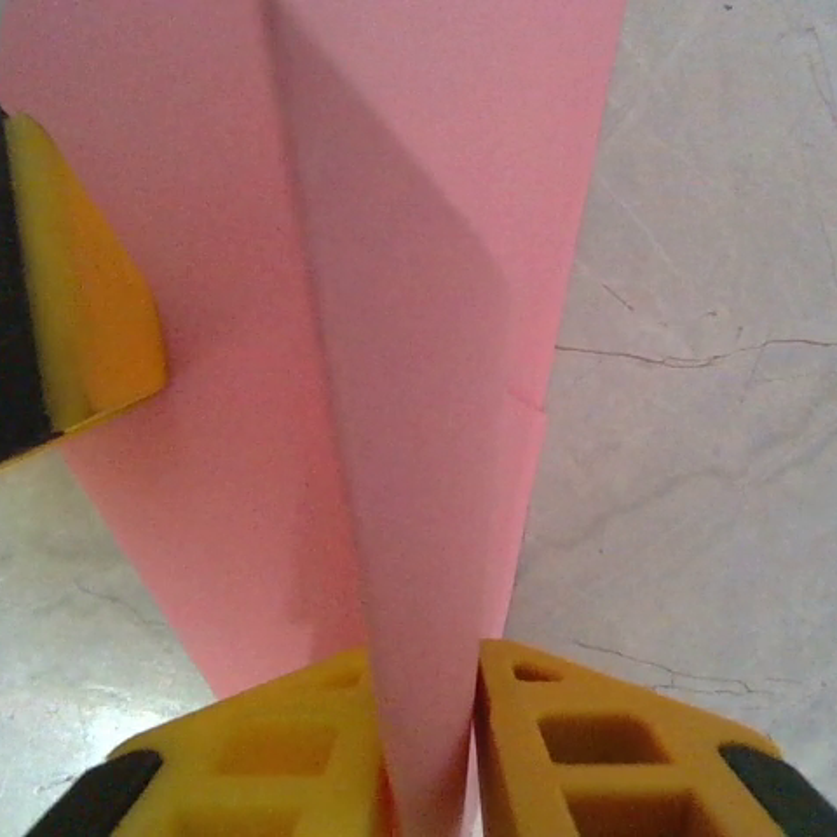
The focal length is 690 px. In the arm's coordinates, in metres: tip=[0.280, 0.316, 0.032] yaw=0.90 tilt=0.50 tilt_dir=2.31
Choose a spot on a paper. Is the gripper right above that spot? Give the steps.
Paper: pixel (401, 262)
Spot straight below the gripper: (437, 679)
Offset right in the picture: about -0.004 m
Offset up in the picture: about 0.061 m
Picture right, in the arm's axes = (cos(yaw), sin(yaw)) = (cos(0.90), sin(0.90)) = (0.622, 0.783)
Picture up, in the arm's axes = (-sin(yaw), cos(yaw)) = (-0.783, 0.622)
Move = offset right * picture right + offset up * picture up = -0.004 * (0.622, 0.783) + 0.061 * (-0.783, 0.622) = (-0.050, 0.035) m
New position = tip + move = (0.280, 0.316) + (-0.050, 0.035) = (0.230, 0.351) m
Length of the move = sqrt((-0.050)^2 + 0.035^2) = 0.061 m
Lined up (within 0.02 m)? 0.061 >= 0.02, so no
